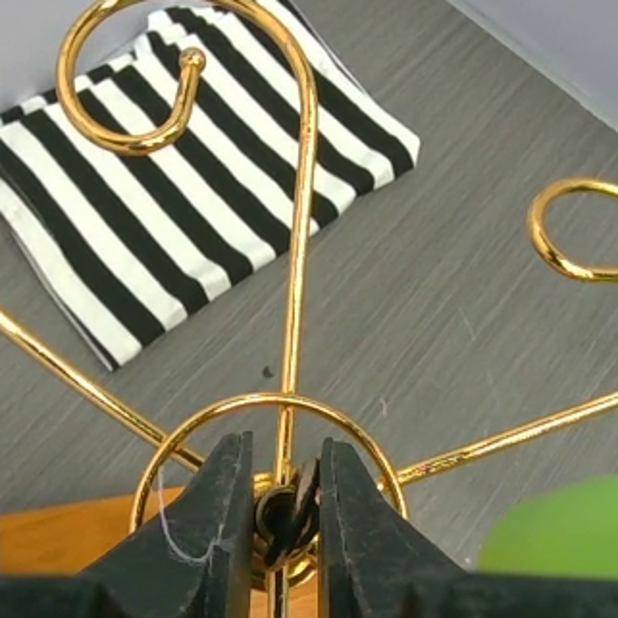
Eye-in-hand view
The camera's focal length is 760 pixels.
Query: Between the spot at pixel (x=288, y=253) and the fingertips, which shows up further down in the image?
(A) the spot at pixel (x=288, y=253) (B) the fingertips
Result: B
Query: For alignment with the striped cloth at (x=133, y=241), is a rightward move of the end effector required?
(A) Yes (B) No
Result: B
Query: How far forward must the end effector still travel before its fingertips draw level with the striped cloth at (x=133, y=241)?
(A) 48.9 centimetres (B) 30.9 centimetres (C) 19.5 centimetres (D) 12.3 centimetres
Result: B
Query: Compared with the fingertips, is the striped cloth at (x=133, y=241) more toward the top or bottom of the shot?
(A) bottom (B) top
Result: B
